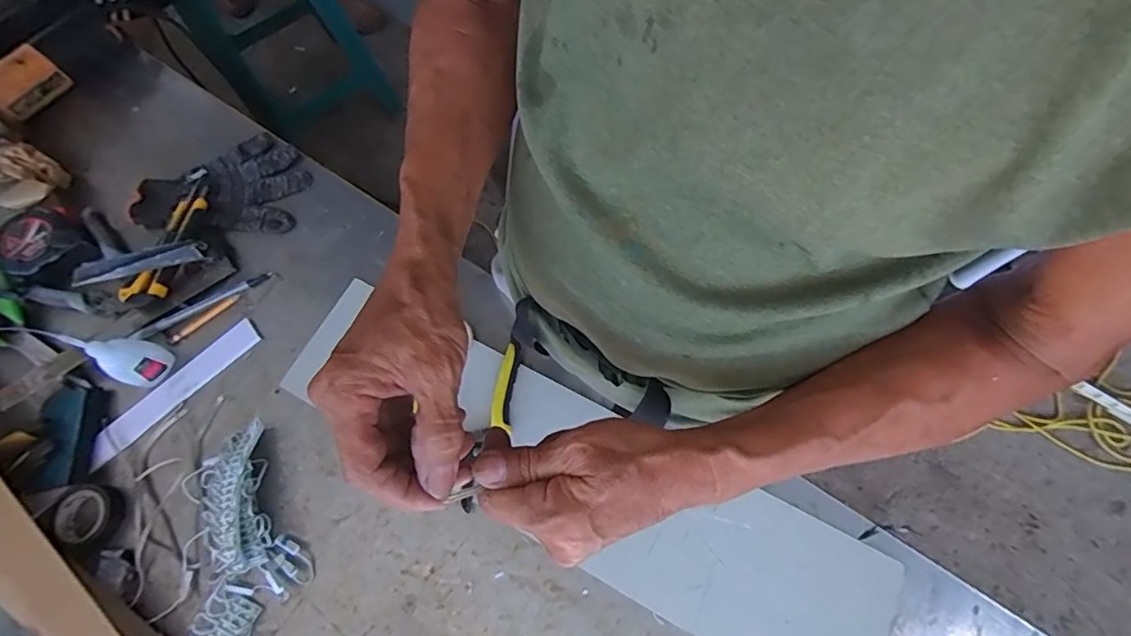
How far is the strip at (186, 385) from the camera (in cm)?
55.5
